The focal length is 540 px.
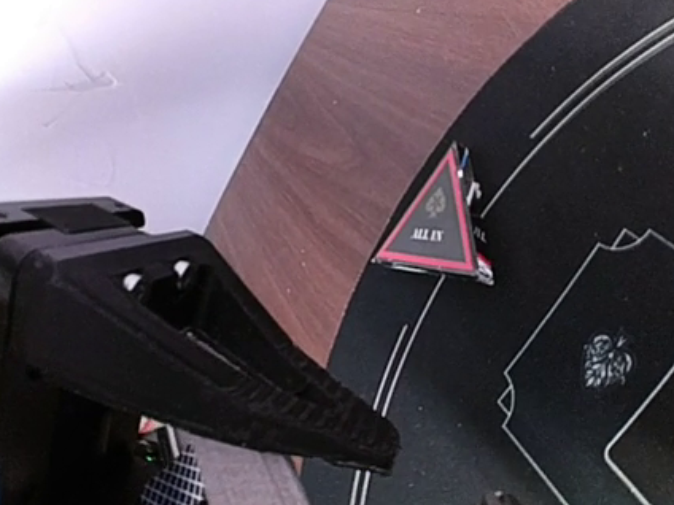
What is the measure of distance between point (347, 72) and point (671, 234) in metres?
0.262

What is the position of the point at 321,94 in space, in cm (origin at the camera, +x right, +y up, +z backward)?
(-1.1, 11.4, -38.0)

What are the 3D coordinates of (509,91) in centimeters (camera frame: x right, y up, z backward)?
(7.8, 7.3, -22.8)

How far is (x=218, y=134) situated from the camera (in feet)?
1.645

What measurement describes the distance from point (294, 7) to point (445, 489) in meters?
0.427

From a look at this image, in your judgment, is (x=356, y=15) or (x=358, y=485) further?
(x=356, y=15)

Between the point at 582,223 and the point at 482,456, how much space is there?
93 mm

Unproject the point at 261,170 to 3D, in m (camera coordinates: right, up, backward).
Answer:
(-0.060, 0.065, -0.423)

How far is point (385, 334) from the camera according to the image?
249 mm

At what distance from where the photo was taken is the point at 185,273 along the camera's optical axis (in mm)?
125

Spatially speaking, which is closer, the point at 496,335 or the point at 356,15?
the point at 496,335

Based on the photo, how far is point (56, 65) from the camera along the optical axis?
1.408ft

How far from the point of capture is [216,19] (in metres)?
0.452

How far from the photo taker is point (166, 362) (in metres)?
0.092

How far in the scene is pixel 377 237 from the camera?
0.914ft

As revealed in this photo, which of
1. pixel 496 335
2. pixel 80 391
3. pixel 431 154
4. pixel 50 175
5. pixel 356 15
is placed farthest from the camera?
pixel 50 175

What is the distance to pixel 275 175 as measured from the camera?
1.314ft

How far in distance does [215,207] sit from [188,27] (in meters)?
0.167

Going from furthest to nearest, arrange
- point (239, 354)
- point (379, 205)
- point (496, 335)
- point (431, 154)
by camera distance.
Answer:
point (379, 205)
point (431, 154)
point (496, 335)
point (239, 354)

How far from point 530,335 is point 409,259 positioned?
6.8 cm

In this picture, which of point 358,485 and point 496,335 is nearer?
point 496,335

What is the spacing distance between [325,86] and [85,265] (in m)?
0.312

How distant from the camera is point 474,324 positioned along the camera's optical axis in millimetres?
209
